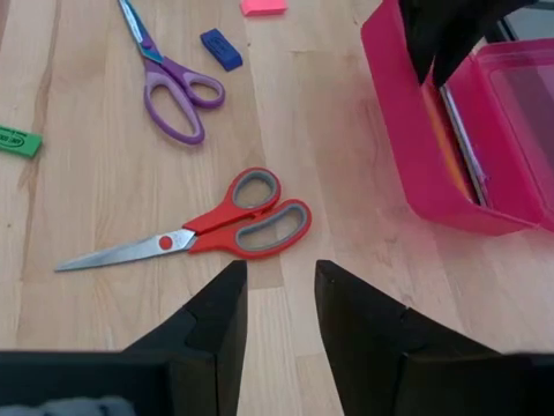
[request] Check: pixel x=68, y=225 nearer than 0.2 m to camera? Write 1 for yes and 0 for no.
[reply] 0
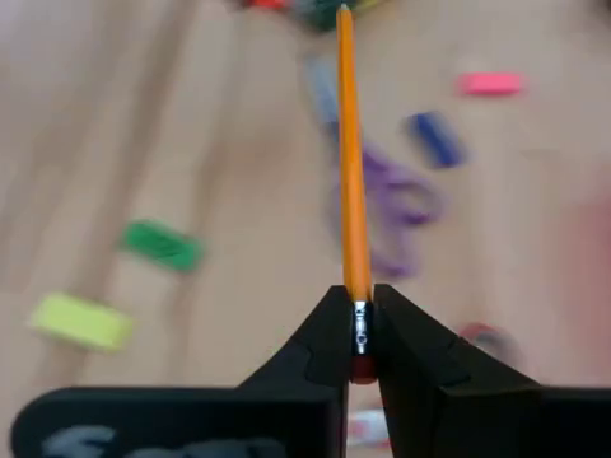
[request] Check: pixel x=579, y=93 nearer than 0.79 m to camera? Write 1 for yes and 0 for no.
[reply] 1
